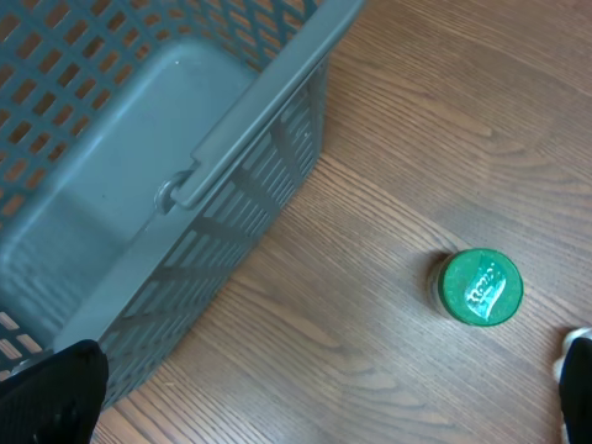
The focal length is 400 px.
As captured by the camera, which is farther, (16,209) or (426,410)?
(16,209)

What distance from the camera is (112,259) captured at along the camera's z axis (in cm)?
43.5

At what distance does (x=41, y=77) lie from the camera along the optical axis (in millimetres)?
376

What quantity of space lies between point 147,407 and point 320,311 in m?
0.212

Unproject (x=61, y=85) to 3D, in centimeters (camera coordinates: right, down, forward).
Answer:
(-22.5, -13.1, 39.8)

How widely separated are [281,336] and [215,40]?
0.326 metres

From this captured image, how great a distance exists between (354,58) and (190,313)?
0.336 metres

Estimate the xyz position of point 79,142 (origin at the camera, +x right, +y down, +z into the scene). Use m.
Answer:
(-0.233, -0.086, 0.445)

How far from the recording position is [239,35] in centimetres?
39.0

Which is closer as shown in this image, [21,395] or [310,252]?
[21,395]

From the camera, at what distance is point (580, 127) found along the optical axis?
1.357 ft

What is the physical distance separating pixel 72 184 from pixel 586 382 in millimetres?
488

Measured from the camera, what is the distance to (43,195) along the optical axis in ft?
1.459

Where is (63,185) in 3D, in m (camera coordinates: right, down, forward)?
(-0.253, -0.040, 0.452)

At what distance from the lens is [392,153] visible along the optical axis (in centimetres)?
44.1

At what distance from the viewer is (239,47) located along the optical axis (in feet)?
1.358

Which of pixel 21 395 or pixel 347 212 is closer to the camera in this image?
pixel 21 395

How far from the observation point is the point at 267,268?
441 millimetres

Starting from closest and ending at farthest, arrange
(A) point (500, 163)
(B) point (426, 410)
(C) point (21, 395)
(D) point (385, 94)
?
(C) point (21, 395) → (B) point (426, 410) → (A) point (500, 163) → (D) point (385, 94)

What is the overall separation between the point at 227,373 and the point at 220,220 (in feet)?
0.766

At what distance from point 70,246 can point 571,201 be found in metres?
0.534

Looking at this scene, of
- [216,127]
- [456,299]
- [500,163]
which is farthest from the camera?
[500,163]

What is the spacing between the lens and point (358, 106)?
1.500 ft
